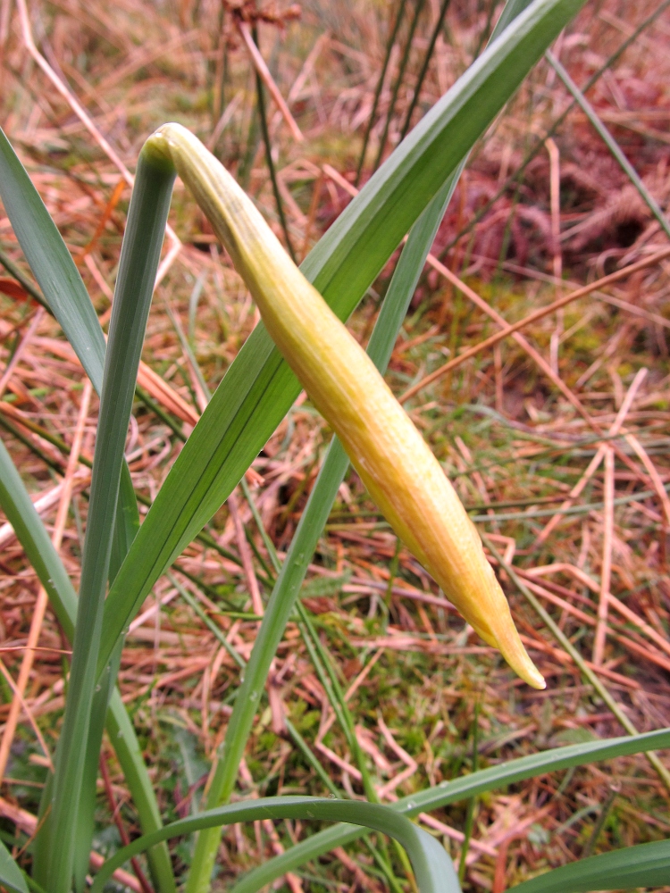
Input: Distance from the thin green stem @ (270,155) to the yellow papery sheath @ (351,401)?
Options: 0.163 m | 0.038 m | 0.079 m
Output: 0.163 m
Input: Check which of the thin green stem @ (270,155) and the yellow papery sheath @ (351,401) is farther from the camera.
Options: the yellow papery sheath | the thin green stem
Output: the thin green stem
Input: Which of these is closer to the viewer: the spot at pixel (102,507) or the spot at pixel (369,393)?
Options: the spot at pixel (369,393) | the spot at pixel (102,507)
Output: the spot at pixel (369,393)
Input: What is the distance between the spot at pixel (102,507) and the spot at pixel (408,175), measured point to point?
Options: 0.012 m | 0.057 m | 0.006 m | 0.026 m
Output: 0.057 m
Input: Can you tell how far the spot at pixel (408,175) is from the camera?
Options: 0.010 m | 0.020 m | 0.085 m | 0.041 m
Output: 0.085 m
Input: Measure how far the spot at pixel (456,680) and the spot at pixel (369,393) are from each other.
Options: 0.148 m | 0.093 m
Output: 0.148 m
